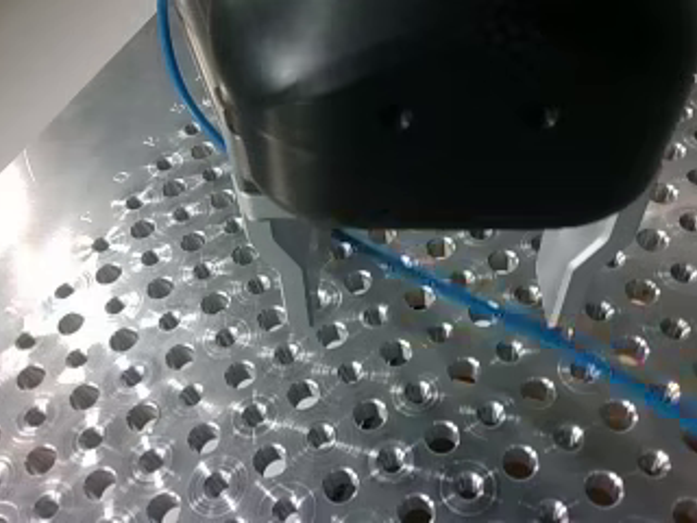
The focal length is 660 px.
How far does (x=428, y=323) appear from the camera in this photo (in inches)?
7.45

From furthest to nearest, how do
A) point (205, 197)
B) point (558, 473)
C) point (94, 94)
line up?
point (94, 94) → point (205, 197) → point (558, 473)

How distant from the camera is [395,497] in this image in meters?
0.160

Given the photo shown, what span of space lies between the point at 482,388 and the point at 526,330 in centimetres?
2.2

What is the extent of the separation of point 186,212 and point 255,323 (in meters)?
0.058

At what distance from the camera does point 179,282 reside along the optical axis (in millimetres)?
214

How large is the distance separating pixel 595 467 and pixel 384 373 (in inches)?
2.32

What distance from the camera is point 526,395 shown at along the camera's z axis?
0.171 m

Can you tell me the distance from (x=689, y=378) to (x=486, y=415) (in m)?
0.053

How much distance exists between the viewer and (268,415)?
0.180m

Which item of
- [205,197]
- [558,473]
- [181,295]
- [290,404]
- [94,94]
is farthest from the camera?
[94,94]

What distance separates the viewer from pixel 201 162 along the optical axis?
0.248 metres

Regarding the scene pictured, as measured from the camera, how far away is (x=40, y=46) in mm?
321

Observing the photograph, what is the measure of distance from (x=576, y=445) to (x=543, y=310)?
0.040 meters

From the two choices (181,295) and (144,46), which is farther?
(144,46)

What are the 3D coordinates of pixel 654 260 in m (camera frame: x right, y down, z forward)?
(0.090, 0.000, 0.190)

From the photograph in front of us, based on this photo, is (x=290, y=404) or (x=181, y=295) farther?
(x=181, y=295)

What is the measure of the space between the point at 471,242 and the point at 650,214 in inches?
2.19

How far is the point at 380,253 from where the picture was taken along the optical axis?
207mm

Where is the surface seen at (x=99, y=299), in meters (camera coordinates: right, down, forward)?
(-0.079, 0.012, 0.215)

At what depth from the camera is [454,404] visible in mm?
173

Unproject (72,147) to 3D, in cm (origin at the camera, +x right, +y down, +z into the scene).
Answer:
(-10.7, -4.4, 26.5)

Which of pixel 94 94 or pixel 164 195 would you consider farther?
pixel 94 94
